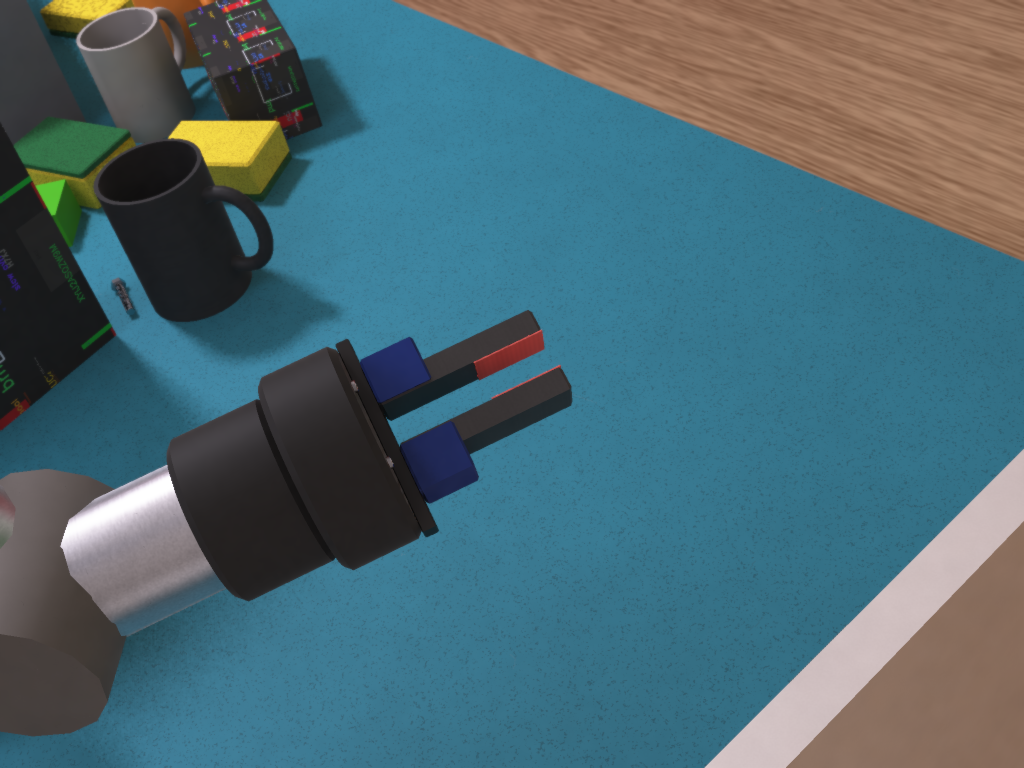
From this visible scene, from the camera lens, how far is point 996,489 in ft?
1.623

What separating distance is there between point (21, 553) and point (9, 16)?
66.9cm

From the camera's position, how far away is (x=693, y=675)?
1.967 feet

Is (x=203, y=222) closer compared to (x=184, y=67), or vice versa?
(x=203, y=222)

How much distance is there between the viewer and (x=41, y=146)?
3.298 feet

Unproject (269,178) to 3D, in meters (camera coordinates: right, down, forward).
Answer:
(-0.182, -0.155, 0.959)

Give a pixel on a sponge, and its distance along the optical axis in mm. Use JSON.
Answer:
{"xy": [71, 154], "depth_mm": 987}

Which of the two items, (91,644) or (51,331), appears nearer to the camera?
(91,644)

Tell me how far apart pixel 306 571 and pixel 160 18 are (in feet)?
2.324

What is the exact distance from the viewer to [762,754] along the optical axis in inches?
17.12

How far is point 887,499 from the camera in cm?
65.1

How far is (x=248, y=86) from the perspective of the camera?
971mm

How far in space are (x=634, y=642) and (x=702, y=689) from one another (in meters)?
0.042

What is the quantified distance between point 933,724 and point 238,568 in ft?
0.938

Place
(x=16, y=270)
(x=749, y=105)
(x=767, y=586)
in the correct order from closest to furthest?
(x=767, y=586) < (x=16, y=270) < (x=749, y=105)

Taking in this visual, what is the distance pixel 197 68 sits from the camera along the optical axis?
1.126 metres

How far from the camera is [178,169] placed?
862 mm

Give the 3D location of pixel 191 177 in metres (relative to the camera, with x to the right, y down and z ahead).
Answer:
(-0.203, -0.131, 0.809)
